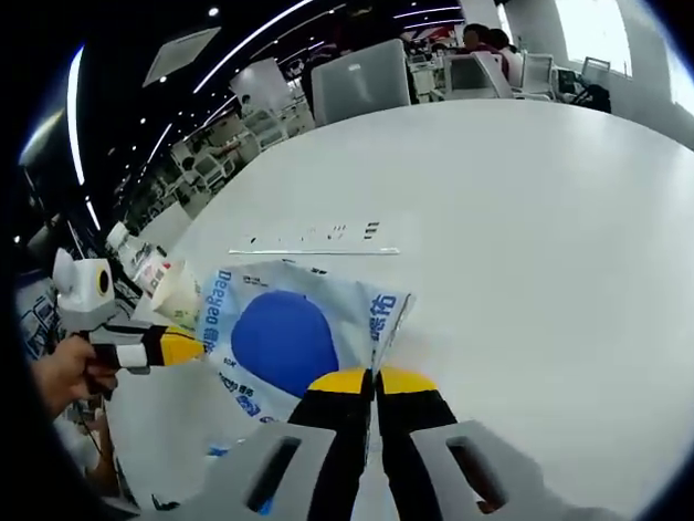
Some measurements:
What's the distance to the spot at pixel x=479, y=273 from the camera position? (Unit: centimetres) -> 17.1 cm
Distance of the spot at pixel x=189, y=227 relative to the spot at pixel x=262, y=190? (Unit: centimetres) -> 37.0 cm
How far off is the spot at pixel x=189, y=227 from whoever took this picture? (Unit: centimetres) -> 66.3 cm
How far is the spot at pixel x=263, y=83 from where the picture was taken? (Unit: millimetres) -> 3933 mm
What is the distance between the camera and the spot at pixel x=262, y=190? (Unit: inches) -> 20.5 in
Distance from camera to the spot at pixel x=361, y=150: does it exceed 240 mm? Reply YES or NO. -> YES
